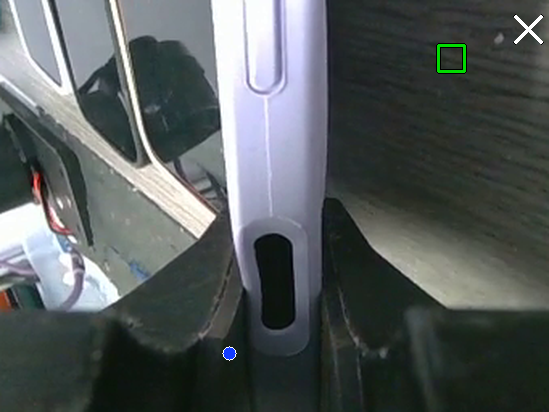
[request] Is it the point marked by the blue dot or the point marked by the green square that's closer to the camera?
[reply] Between the point marked by the blue dot and the point marked by the green square, the lens is nearest to the point marked by the blue dot.
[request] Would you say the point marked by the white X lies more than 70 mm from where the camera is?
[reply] yes
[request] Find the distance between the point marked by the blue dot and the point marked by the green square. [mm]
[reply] Measured in 3D, the distance from the point marked by the blue dot to the point marked by the green square is 66 mm.
